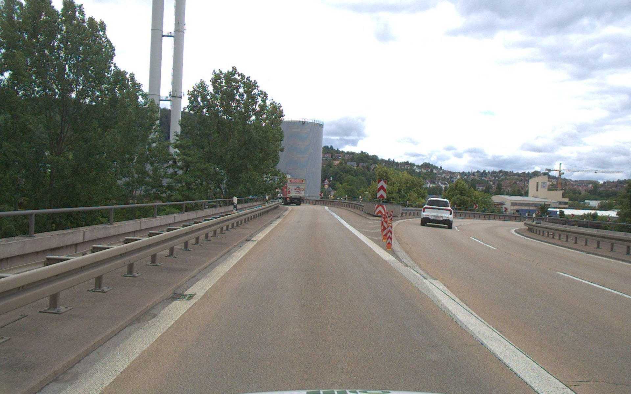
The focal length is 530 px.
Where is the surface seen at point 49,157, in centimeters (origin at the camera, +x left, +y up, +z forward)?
(2512, 321, 4910)

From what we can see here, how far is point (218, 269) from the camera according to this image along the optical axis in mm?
10539

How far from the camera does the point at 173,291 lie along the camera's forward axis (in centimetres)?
793

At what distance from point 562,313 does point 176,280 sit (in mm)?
5890

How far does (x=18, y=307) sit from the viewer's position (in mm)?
4565

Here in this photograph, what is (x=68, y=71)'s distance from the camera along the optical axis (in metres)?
44.5

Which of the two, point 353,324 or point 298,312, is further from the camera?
point 298,312

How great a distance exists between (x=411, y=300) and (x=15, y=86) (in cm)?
3943

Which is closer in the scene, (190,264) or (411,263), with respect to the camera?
(190,264)

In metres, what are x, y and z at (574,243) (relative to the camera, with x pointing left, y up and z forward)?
(-11.37, -2.14, 23.79)

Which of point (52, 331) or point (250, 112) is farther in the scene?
point (250, 112)

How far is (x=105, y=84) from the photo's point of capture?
45.5 m

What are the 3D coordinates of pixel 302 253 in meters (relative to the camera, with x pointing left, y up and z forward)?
(0.47, -1.47, 13.66)

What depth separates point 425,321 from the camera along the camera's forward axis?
652 cm

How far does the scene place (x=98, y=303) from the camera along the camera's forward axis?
262 inches

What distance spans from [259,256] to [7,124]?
35642mm

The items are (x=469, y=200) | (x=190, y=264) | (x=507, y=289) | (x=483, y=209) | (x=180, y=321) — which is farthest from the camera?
(x=469, y=200)

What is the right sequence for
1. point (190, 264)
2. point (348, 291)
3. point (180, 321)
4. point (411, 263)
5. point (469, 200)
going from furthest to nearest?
point (469, 200), point (411, 263), point (190, 264), point (348, 291), point (180, 321)

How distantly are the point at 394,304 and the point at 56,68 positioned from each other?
4360 cm

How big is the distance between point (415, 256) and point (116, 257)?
27.1 ft

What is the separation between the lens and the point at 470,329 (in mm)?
6120

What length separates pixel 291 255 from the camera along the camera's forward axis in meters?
13.2

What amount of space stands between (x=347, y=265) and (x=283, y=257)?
6.57 feet
